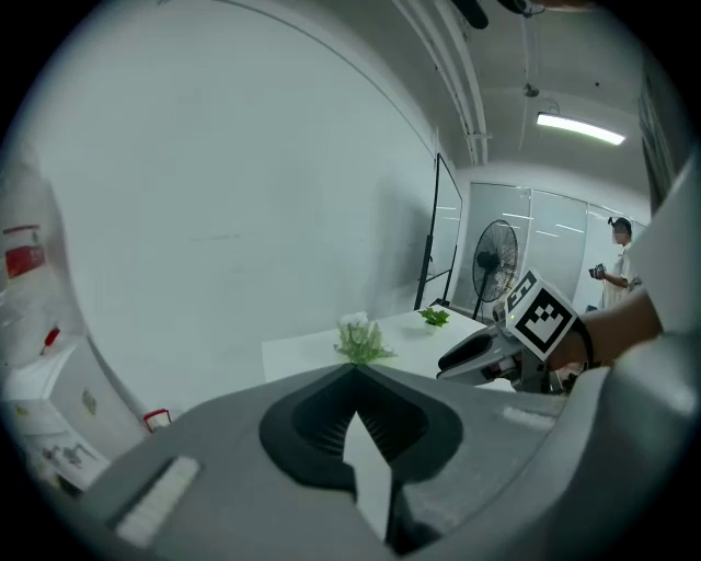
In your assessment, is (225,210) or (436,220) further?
(436,220)

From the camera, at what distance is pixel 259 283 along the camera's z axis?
0.582 m

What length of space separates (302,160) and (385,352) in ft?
2.461

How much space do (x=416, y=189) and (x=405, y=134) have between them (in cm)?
48.0

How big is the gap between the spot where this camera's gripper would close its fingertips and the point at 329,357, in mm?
364

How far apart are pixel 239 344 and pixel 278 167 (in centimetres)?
70.3

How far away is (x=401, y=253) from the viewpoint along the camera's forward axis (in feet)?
4.461

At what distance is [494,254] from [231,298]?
6.348 ft

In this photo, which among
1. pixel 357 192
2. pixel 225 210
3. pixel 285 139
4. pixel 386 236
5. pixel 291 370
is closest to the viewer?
pixel 291 370

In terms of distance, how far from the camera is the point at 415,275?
174.0 cm

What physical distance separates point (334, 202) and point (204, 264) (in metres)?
0.599

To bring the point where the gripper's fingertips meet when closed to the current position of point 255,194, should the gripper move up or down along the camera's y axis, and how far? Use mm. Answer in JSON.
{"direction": "up", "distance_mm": 358}

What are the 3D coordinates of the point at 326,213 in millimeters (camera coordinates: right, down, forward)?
(-115, -320, 728)

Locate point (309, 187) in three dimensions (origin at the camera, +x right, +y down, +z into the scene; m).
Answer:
(-0.178, -0.396, 0.628)

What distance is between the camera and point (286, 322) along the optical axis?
714 millimetres

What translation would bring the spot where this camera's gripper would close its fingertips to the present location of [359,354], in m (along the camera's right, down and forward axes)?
(0.013, 0.138, 0.305)

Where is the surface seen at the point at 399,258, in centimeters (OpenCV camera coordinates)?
(39.9, -20.2, 135.1)

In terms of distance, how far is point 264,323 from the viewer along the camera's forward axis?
2.076ft

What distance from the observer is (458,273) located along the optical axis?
2658mm

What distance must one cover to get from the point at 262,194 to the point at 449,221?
1439mm

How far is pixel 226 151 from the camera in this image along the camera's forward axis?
14.42 inches

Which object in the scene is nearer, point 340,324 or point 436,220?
point 340,324

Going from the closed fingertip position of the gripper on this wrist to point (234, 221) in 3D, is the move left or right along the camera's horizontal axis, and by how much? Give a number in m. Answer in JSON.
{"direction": "left", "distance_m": 0.395}

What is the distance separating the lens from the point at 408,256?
1.471 metres

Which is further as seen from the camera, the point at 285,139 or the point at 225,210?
the point at 285,139

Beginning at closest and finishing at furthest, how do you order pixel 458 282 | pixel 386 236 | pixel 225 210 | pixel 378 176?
1. pixel 225 210
2. pixel 378 176
3. pixel 386 236
4. pixel 458 282

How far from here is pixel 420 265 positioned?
5.820 feet
